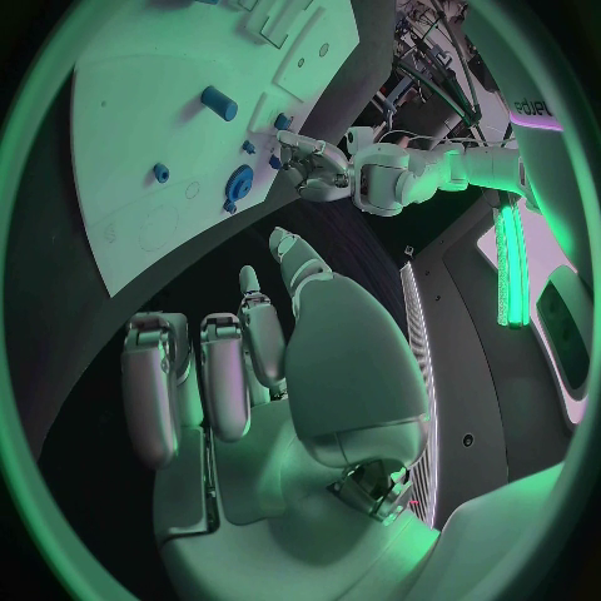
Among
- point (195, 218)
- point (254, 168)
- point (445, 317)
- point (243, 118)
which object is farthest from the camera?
point (445, 317)

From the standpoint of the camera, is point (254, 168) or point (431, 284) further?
point (431, 284)

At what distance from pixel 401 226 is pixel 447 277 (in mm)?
1011

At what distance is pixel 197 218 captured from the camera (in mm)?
237

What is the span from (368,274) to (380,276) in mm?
330

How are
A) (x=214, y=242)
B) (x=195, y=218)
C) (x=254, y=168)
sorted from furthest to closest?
1. (x=214, y=242)
2. (x=254, y=168)
3. (x=195, y=218)

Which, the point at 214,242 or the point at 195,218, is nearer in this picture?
the point at 195,218

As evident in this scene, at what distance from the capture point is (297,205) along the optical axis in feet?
4.409

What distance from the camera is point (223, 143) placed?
17.4cm

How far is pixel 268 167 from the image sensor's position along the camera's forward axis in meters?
0.319

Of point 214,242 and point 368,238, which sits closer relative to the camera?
point 214,242

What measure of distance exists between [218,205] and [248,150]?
0.099 meters

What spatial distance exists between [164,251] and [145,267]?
3.6 centimetres

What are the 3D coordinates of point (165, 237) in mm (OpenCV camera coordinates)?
(-187, -73, 194)

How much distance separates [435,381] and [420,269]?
1590 mm

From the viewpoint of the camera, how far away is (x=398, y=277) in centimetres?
251.4

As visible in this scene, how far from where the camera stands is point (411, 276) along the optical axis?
2.308 meters

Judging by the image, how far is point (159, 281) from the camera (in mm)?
244

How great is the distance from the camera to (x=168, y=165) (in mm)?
121

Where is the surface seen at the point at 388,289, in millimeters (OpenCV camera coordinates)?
(1208, -115, 2001)

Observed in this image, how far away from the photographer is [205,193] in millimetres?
215

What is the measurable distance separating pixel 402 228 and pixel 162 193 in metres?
2.978

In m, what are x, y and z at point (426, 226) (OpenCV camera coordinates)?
(2.151, -0.989, 2.189)
